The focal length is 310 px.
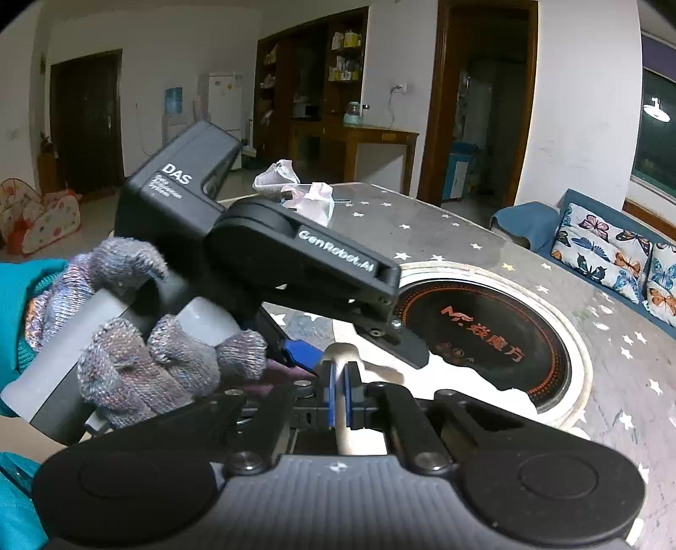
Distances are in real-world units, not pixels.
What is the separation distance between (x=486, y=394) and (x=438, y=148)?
2.608 meters

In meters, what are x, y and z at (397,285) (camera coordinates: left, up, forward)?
(-0.026, 0.003, 0.135)

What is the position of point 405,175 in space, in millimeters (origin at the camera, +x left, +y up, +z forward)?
(-595, 1033, 2589)

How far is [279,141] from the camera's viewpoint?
3779mm

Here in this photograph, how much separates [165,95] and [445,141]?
11.845ft

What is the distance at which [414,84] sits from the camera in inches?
85.99

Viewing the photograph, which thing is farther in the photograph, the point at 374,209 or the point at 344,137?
the point at 344,137

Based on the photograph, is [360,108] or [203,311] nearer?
[203,311]

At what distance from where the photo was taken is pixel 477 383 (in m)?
0.234

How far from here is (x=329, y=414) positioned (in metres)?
0.094

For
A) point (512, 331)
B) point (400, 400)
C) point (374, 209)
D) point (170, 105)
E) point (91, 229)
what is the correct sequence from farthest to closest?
point (170, 105) → point (91, 229) → point (374, 209) → point (512, 331) → point (400, 400)

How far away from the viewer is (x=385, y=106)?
2.473 m

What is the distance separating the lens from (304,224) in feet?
0.426

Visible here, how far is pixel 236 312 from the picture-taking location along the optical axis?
0.509 ft

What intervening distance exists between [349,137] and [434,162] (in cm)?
84.3

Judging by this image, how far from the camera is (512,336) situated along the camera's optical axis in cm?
32.6

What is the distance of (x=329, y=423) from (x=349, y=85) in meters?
3.507

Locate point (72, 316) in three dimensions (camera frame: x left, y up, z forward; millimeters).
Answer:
(120, -10, 104)

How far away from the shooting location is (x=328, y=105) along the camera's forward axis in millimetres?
3090

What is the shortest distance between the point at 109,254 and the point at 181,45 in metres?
4.799

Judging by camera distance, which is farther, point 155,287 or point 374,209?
point 374,209

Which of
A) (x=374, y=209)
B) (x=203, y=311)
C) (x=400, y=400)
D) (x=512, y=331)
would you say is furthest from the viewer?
(x=374, y=209)

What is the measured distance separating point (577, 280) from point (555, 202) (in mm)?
1677
